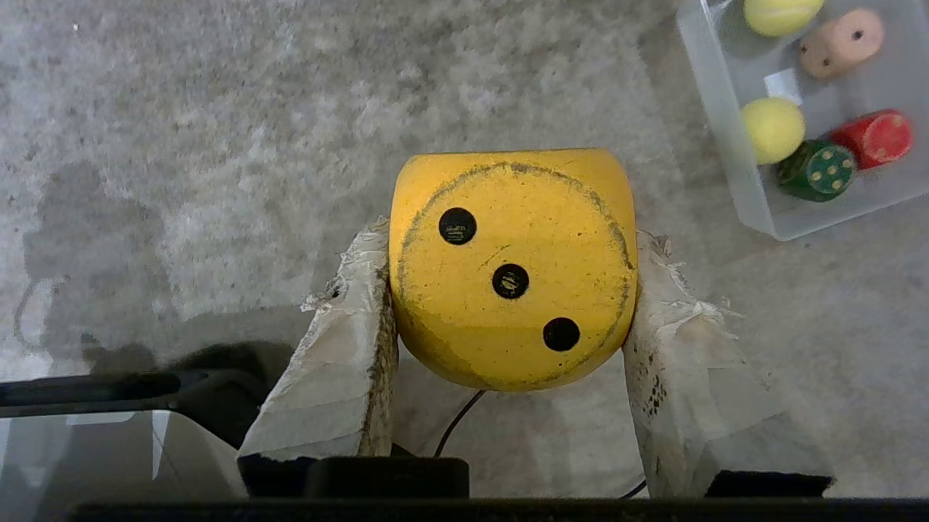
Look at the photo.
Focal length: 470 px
Question: Depth of the green die located at (817, 171) from the viewer? Use inches. Round it.
Answer: That's 17 inches.

Question: Estimate the tennis ball located at (775, 124)'s real width, not how big it looks in the image. Use inches. Round it.
Answer: I'd put it at 2 inches.

Question: The red die located at (875, 136) from the green die located at (817, 171), distance? Use inches. Round it.
Answer: 2 inches or so.

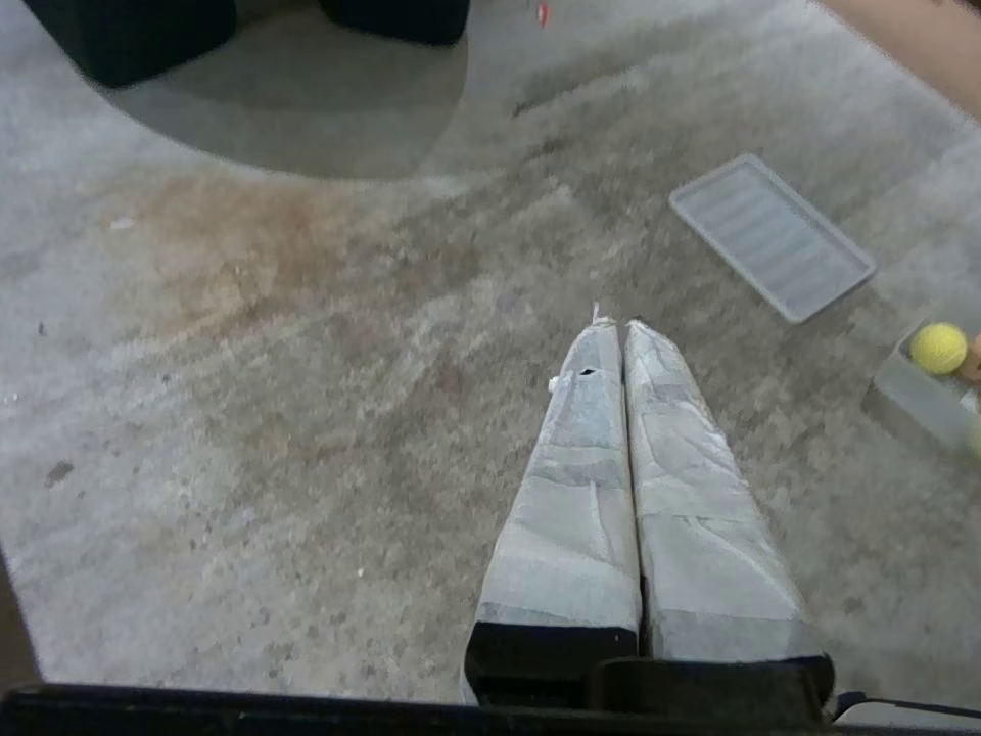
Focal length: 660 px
Question: Depth of the tennis ball located at (939, 346) from the viewer? Use inches. Round it.
Answer: That's 32 inches.

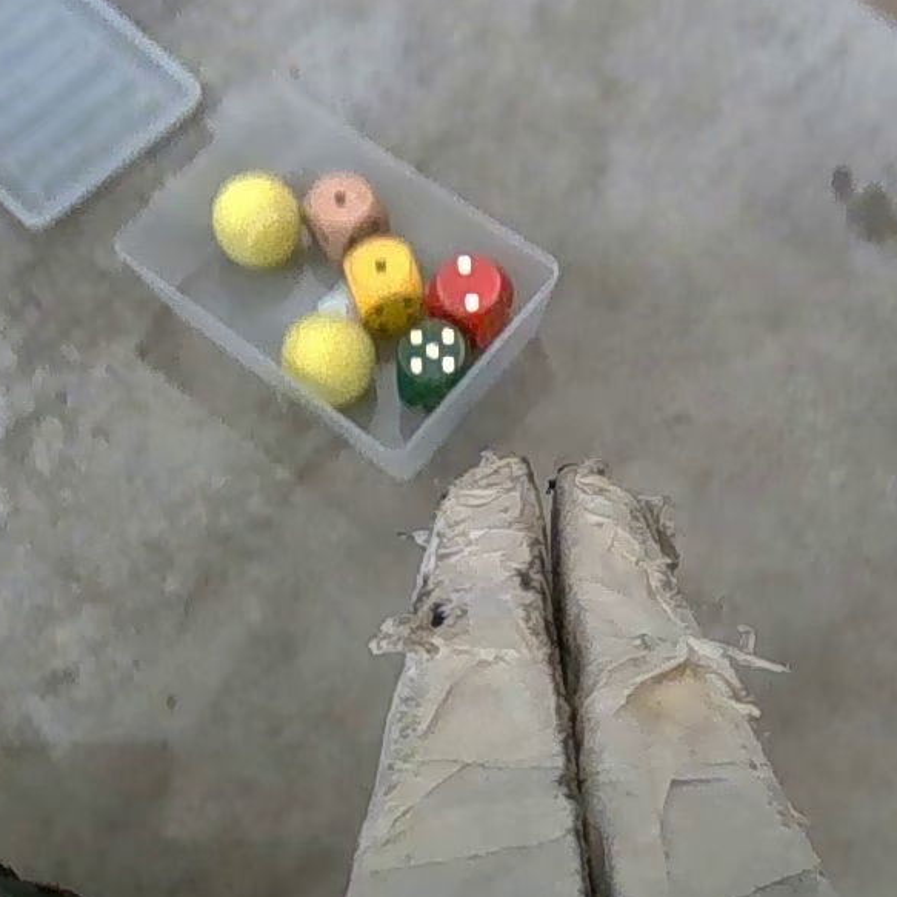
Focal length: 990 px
Question: Depth of the tennis ball located at (259, 220) from the viewer? Use inches. Round it.
Answer: That's 27 inches.

